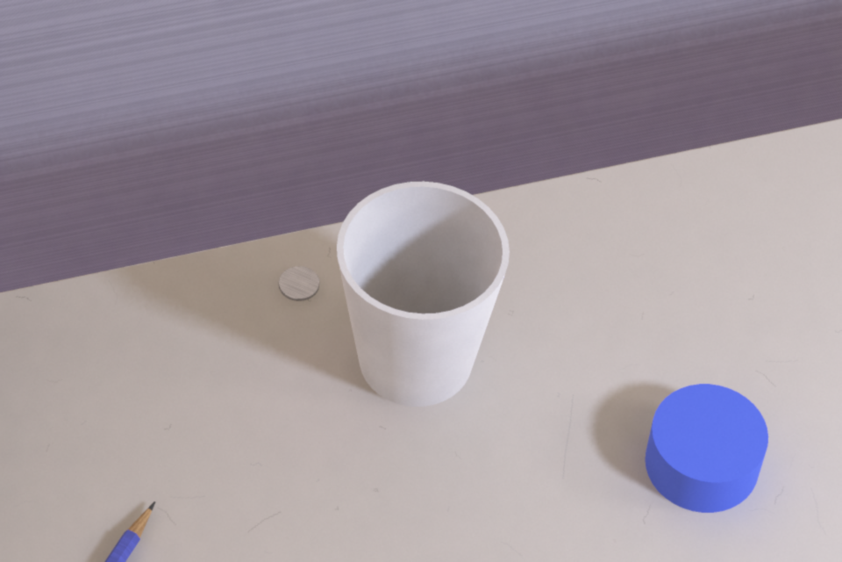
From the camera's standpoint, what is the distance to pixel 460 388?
105.4 cm

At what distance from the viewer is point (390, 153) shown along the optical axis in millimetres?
1630

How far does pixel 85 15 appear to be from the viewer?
1428 mm

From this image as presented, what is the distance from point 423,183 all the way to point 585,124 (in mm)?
667

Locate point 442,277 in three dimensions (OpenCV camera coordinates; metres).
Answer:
(0.010, -0.002, 1.055)

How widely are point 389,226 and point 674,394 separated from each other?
151mm

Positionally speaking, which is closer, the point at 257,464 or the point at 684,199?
the point at 257,464

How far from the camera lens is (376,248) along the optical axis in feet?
3.392

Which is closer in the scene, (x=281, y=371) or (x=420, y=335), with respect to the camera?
(x=420, y=335)

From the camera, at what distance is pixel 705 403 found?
3.362 ft

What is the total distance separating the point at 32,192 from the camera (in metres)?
1.550

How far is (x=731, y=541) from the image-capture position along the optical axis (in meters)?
1.013

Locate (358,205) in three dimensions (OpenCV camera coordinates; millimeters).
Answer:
(-28, -34, 1009)

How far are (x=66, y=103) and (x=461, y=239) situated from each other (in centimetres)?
53.1

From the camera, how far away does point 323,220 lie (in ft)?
5.483

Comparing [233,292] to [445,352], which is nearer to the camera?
[445,352]

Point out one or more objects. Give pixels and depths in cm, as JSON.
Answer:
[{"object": "cylinder", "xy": [706, 448], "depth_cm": 101.0}, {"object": "coin", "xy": [298, 284], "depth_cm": 108.6}]

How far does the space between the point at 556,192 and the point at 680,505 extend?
0.188m
